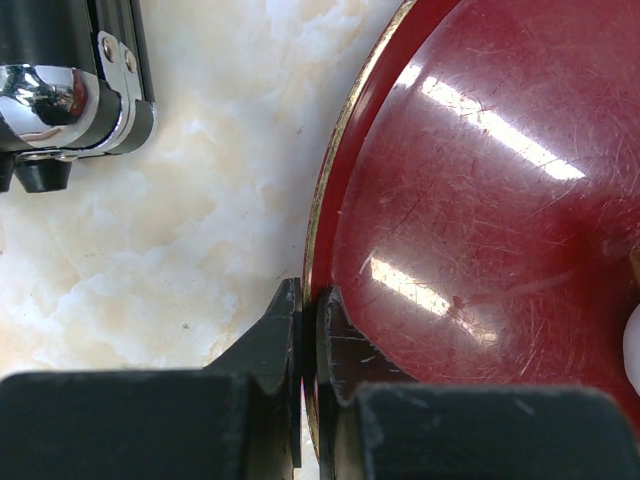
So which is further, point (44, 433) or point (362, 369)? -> point (362, 369)
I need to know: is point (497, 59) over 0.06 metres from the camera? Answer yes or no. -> yes
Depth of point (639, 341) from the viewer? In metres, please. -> roughly 0.149 metres
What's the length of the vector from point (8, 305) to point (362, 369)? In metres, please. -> roughly 0.147 metres
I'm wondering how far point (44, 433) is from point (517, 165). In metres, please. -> roughly 0.153 metres
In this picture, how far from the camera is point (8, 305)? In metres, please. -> roughly 0.157 metres
